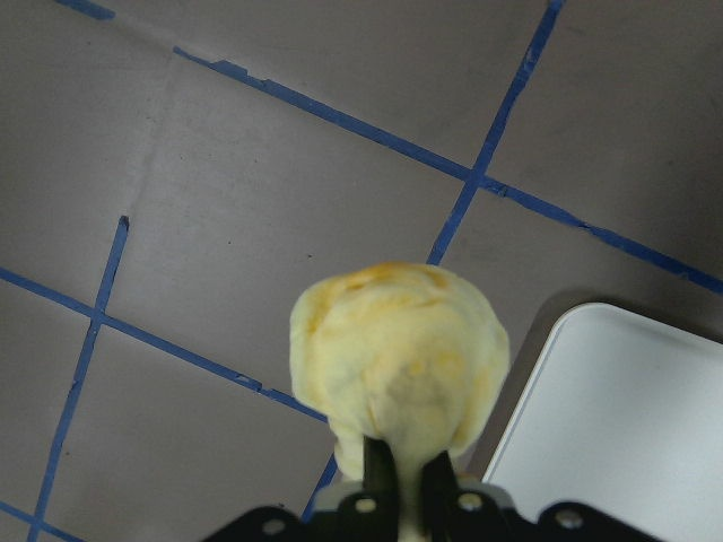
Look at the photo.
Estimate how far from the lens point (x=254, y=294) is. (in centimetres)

43.8 centimetres

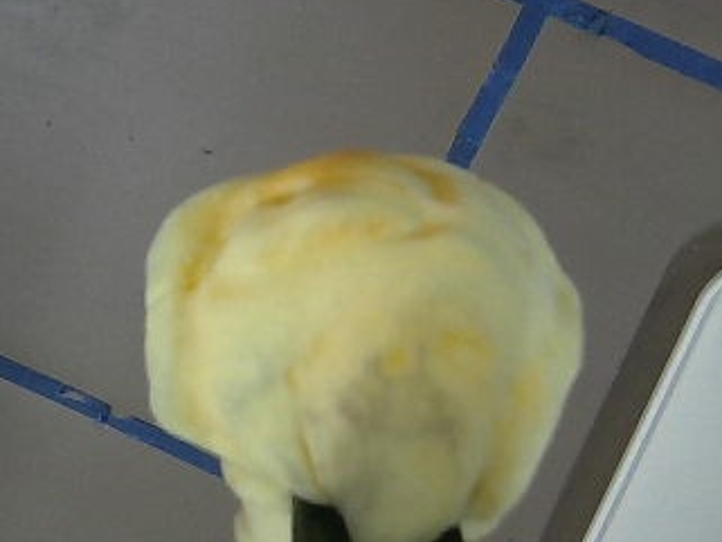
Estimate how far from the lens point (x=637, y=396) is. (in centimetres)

44.0 centimetres

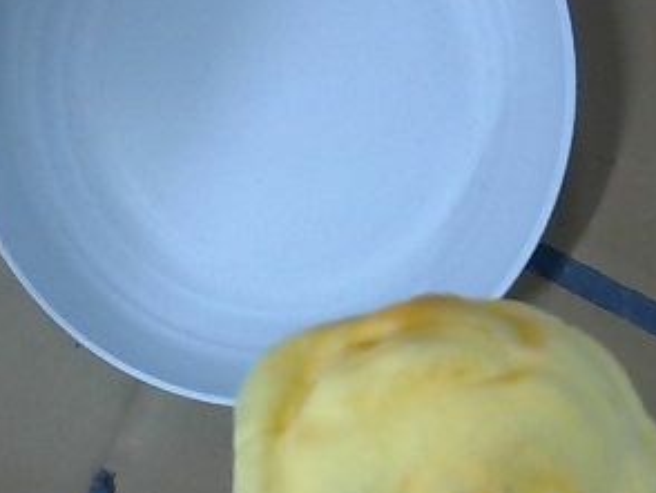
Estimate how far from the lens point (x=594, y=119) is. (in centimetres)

32.7 centimetres

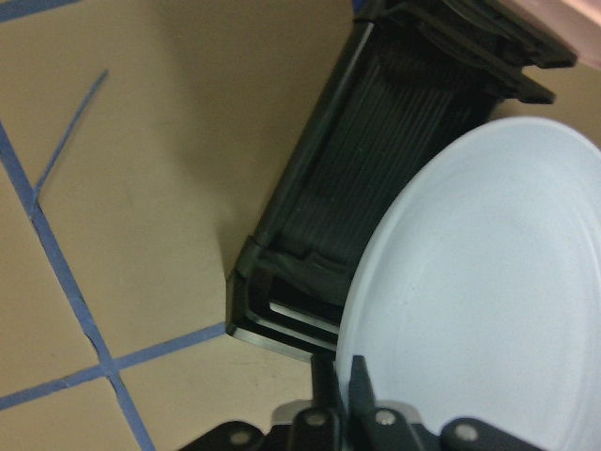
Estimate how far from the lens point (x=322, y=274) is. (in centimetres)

30.0 centimetres

